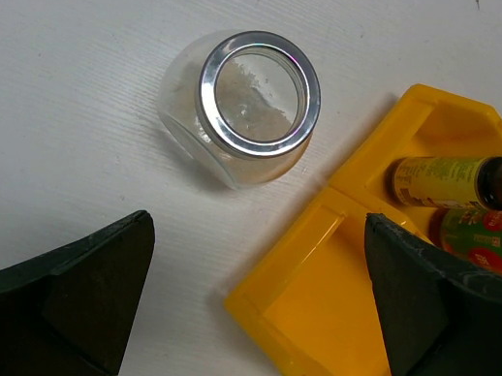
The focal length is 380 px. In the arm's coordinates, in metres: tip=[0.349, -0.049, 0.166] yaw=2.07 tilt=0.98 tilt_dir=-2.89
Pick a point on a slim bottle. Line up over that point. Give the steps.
Slim bottle: at (494, 183)
Spot straight below the gripper: (197, 208)
Gap right in the image ~ 0.168 m
Gap up in the image ~ 0.019 m
Image right, in the arm's axes = (cos(yaw), sin(yaw)) = (cos(2.07), sin(2.07)) = (-0.479, 0.878)
Image up, in the arm's axes = (-sin(yaw), cos(yaw)) = (-0.878, -0.479)
Move = gap right * image right + gap up * image up = 0.168 * (-0.479, 0.878) + 0.019 * (-0.878, -0.479) = (-0.097, 0.138) m
Goal = tip + move = (0.349, -0.049) + (-0.097, 0.138) = (0.252, 0.089) m
Length of the move = sqrt((-0.097)**2 + 0.138**2) = 0.169 m
Lined up already (within 0.02 m)? 0.169 >= 0.02, so no
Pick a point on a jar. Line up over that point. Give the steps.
Jar: at (240, 97)
Spot straight below the gripper: (197, 208)
Gap right in the image ~ 0.006 m
Gap up in the image ~ 0.063 m
Image right, in the arm's axes = (cos(yaw), sin(yaw)) = (cos(2.07), sin(2.07)) = (-0.479, 0.878)
Image up, in the arm's axes = (-sin(yaw), cos(yaw)) = (-0.878, -0.479)
Move = gap right * image right + gap up * image up = 0.006 * (-0.479, 0.878) + 0.063 * (-0.878, -0.479) = (-0.058, -0.025) m
Goal = tip + move = (0.349, -0.049) + (-0.058, -0.025) = (0.291, -0.074) m
Length of the move = sqrt((-0.058)**2 + (-0.025)**2) = 0.063 m
Lined up already (within 0.02 m)? 0.063 >= 0.02, so no
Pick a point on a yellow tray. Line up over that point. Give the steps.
Yellow tray: at (304, 304)
Spot straight below the gripper: (197, 208)
Gap right in the image ~ 0.090 m
Gap up in the image ~ -0.080 m
Image right, in the arm's axes = (cos(yaw), sin(yaw)) = (cos(2.07), sin(2.07)) = (-0.479, 0.878)
Image up, in the arm's axes = (-sin(yaw), cos(yaw)) = (-0.878, -0.479)
Move = gap right * image right + gap up * image up = 0.090 * (-0.479, 0.878) + (-0.080) * (-0.878, -0.479) = (0.027, 0.117) m
Goal = tip + move = (0.349, -0.049) + (0.027, 0.117) = (0.376, 0.068) m
Length of the move = sqrt(0.027**2 + 0.117**2) = 0.120 m
Lined up already (within 0.02 m)? 0.120 >= 0.02, so no
